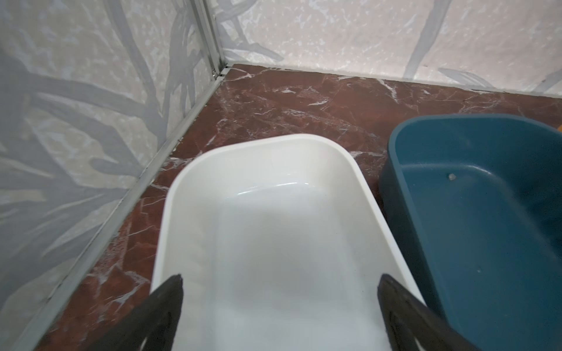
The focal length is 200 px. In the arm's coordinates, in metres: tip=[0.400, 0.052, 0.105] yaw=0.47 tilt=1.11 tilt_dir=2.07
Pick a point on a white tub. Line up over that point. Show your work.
White tub: pixel (278, 244)
Where the gripper would land: (284, 308)
Error right in the image ≈ -0.005 m
Error up in the image ≈ 0.052 m
Image right, in the arm's axes = (cos(yaw), sin(yaw)) = (cos(0.47), sin(0.47)) = (0.892, 0.453)
Image up, in the arm's axes = (-sin(yaw), cos(yaw)) = (-0.453, 0.892)
Move = error right * image right + error up * image up = -0.005 * (0.892, 0.453) + 0.052 * (-0.453, 0.892) = (-0.028, 0.044) m
New position = tip + move = (0.400, 0.052) + (-0.028, 0.044) = (0.372, 0.096) m
Distance to move = sqrt((-0.028)^2 + 0.044^2) = 0.052 m
Already lined up (within 0.02 m)? 0.052 >= 0.02, so no
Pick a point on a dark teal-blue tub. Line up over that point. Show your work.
Dark teal-blue tub: pixel (475, 223)
Where the gripper would land: (284, 308)
Error right in the image ≈ 0.195 m
Error up in the image ≈ 0.066 m
Image right, in the arm's axes = (cos(yaw), sin(yaw)) = (cos(0.47), sin(0.47)) = (0.892, 0.453)
Image up, in the arm's axes = (-sin(yaw), cos(yaw)) = (-0.453, 0.892)
Move = error right * image right + error up * image up = 0.195 * (0.892, 0.453) + 0.066 * (-0.453, 0.892) = (0.144, 0.147) m
New position = tip + move = (0.400, 0.052) + (0.144, 0.147) = (0.544, 0.199) m
Distance to move = sqrt(0.144^2 + 0.147^2) = 0.206 m
Already lined up (within 0.02 m)? 0.206 >= 0.02, so no
